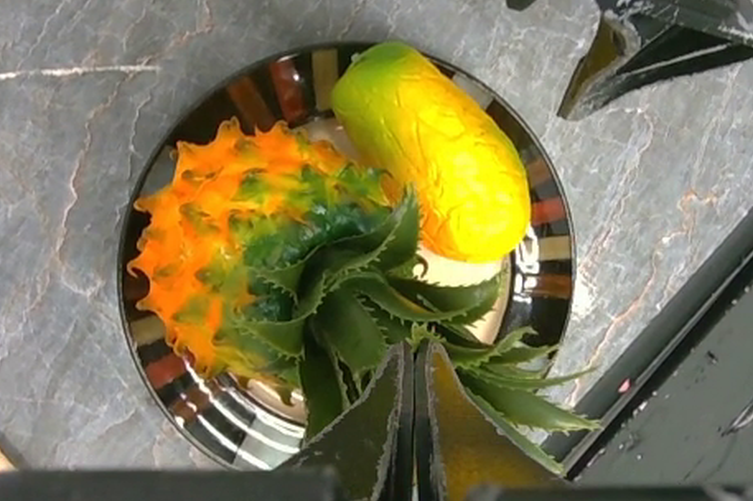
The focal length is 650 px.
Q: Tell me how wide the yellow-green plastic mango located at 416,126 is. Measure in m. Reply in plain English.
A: For the yellow-green plastic mango located at 416,126, the width is 0.051 meters.
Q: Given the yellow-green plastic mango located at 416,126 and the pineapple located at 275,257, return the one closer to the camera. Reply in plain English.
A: Between the yellow-green plastic mango located at 416,126 and the pineapple located at 275,257, the one more in the foreground is the pineapple.
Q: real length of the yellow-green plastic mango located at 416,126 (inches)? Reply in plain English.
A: The physical length of the yellow-green plastic mango located at 416,126 comes to roughly 4.2 inches.
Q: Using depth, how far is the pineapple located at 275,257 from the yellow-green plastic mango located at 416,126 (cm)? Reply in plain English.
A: In the real scene, the pineapple located at 275,257 and the yellow-green plastic mango located at 416,126 are separated by 8.7 centimeters, point to point.
